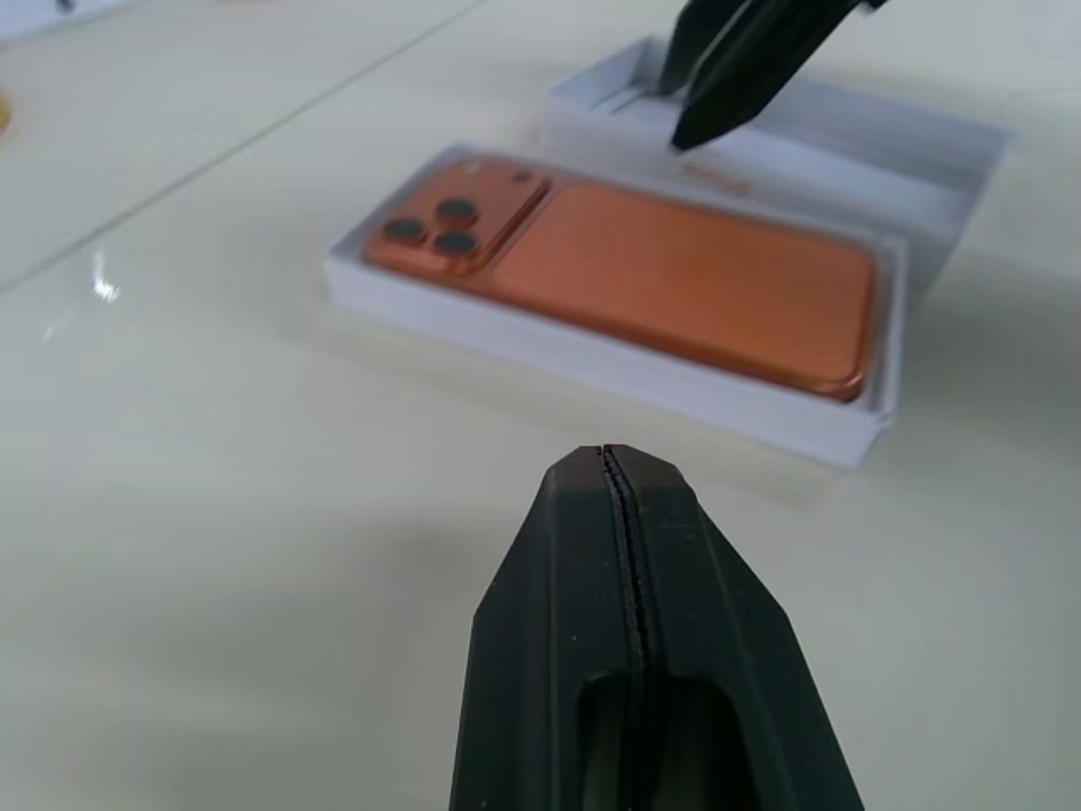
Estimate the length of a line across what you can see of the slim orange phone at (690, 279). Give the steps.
Real size ≈ 15.6 cm
Opposite edges: (404, 201), (871, 328)
Apparent size = √((871 − 404)² + (328 − 201)²) = 484 px
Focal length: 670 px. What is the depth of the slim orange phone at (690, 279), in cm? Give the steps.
Distance = focal length × real size / apparent size = 670 × 15.6 / 484 = 21.6 cm
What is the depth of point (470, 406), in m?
0.194
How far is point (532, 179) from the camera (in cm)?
24.3
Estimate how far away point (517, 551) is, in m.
0.074
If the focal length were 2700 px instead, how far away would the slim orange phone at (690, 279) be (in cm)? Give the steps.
Distance = focal length × real size / apparent size = 2700 × 15.6 / 484 = 87.0 cm
